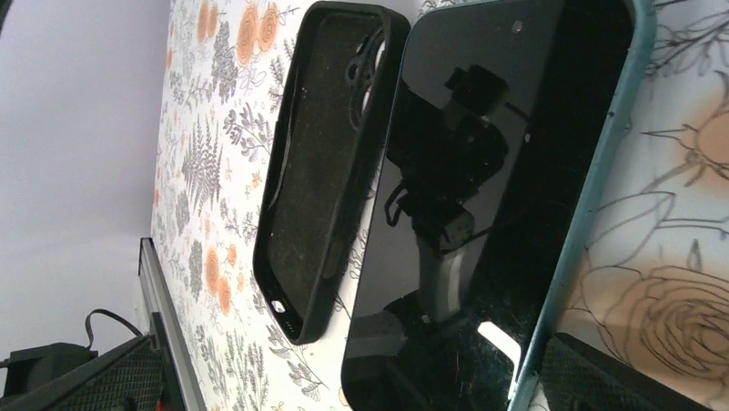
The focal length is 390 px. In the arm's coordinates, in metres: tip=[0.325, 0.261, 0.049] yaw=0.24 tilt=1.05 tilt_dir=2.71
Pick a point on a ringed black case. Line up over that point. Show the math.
Ringed black case: at (352, 35)
Where the gripper would land: (448, 345)
Offset right in the image: about -0.044 m
Offset up in the image: about 0.120 m
Image right, in the arm's axes = (cos(yaw), sin(yaw)) = (cos(0.24), sin(0.24)) = (0.971, 0.238)
Image up, in the arm's axes = (-sin(yaw), cos(yaw)) = (-0.238, 0.971)
Move = offset right * image right + offset up * image up = -0.044 * (0.971, 0.238) + 0.120 * (-0.238, 0.971) = (-0.071, 0.106) m
Goal = tip + move = (0.325, 0.261) + (-0.071, 0.106) = (0.254, 0.367) m
Length of the move = sqrt((-0.071)^2 + 0.106^2) = 0.128 m
Lined up before the move (within 0.02 m)? 0.128 >= 0.02, so no
